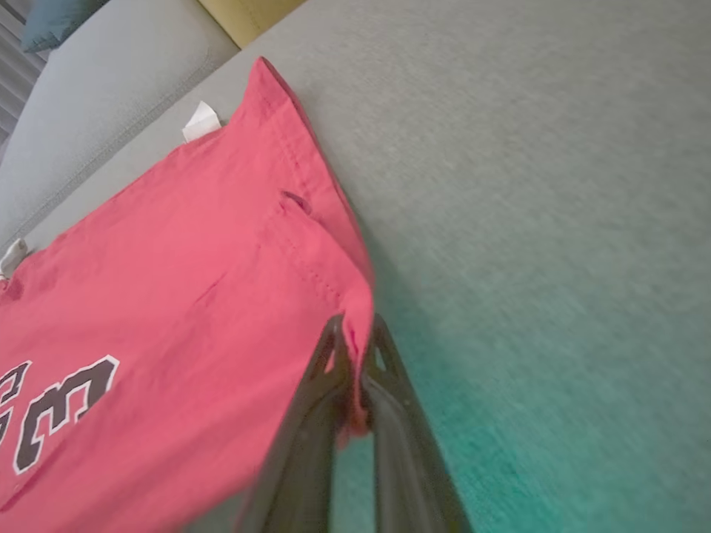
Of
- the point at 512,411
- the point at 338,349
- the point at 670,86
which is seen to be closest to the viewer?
the point at 338,349

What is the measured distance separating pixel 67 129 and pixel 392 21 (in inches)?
22.45

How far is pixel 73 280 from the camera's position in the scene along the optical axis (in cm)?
23.0

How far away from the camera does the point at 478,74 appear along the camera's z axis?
0.187 meters

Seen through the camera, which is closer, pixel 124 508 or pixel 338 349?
pixel 338 349

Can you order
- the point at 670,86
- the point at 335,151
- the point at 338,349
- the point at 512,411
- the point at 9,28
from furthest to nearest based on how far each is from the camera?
the point at 9,28 > the point at 335,151 > the point at 670,86 > the point at 512,411 > the point at 338,349

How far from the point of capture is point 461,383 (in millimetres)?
123

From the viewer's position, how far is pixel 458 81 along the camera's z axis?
18.9 cm

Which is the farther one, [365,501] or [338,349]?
[365,501]

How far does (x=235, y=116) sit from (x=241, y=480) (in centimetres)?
20.9

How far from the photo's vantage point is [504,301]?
13.0 centimetres

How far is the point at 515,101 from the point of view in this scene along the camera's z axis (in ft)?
0.554

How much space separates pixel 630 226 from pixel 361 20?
232 mm

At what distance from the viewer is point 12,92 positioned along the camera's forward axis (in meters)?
2.803

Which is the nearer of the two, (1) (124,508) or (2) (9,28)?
(1) (124,508)

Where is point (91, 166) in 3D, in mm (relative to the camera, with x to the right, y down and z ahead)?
(-380, -143, 524)

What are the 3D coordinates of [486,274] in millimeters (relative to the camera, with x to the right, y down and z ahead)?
(49, 3, 137)

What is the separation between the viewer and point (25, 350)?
0.707 ft

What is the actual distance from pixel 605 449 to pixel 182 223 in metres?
0.217

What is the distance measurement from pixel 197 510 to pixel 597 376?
14.2cm

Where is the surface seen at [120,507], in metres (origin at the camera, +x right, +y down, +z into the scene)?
(-0.089, 0.091, 0.127)

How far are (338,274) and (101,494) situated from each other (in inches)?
4.98

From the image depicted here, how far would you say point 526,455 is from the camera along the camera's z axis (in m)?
0.109
